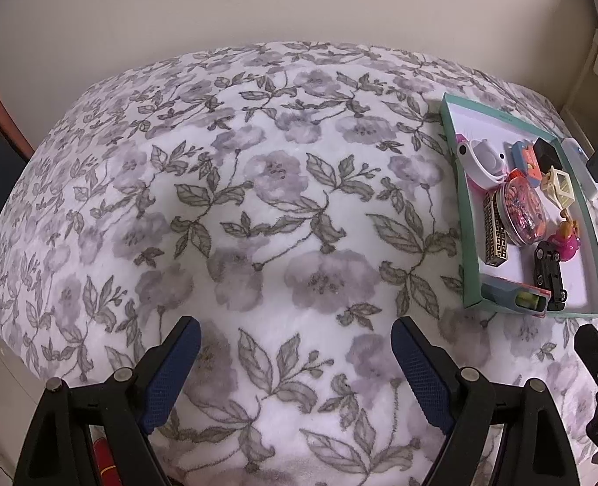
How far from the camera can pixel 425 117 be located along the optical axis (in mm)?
309

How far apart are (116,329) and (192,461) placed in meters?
0.145

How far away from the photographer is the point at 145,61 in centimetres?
49.9

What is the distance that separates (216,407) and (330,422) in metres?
0.091

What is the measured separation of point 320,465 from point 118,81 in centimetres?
83.6

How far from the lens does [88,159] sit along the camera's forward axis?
34.0 centimetres

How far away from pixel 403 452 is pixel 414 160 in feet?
0.949

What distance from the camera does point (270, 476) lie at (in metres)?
0.149

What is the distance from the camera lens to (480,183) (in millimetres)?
222

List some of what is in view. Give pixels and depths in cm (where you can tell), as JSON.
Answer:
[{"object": "black toy car", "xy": [549, 273]}, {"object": "floral blanket", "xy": [251, 208], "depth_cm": 26.0}, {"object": "teal-rimmed tray", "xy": [592, 248]}]

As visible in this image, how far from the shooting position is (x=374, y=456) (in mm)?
153

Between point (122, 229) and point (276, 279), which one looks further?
point (122, 229)

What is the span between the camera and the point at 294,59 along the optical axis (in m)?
0.399

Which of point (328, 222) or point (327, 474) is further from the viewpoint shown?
point (328, 222)

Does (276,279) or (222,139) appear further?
(222,139)

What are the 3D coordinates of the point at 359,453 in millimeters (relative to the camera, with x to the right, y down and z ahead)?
(47, 161, 155)

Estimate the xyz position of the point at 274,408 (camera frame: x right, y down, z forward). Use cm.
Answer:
(-1.9, 12.6, 17.8)

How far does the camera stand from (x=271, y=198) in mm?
264
